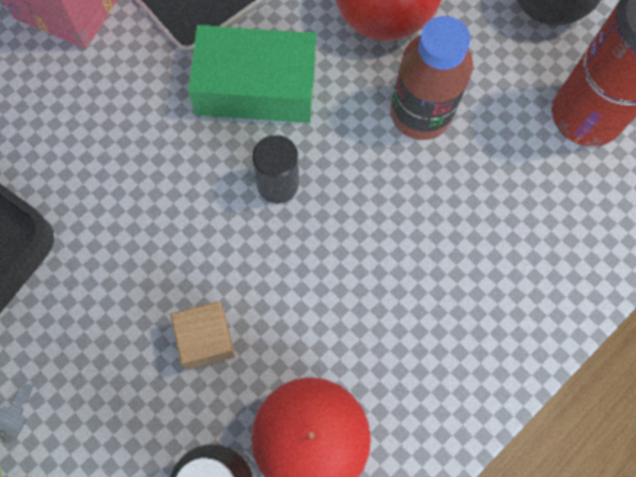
the camera and the key @ 12,416 less than 90 cm apart? Reply YES or NO.
Answer:
YES.
the depth at the bottle @ 432,79?
Answer:
49.7 cm.
So how far away from us is the surface at 25,344 in this picture?
Answer:
52.8 cm.
Depth of the can @ 630,61 from the viewer?
Answer:
46.4 cm.
the depth at the surface at 629,79?
Answer:
47.8 cm.
Checking: how far is the key @ 12,416 from the surface at 546,299?
Answer:
36.3 cm.
Distance between the surface at 25,344 and the can @ 630,61 please
Answer:
42.3 cm.
Can you estimate how far the bottle @ 432,79 is from the surface at 283,302?
Answer:
17.8 cm.
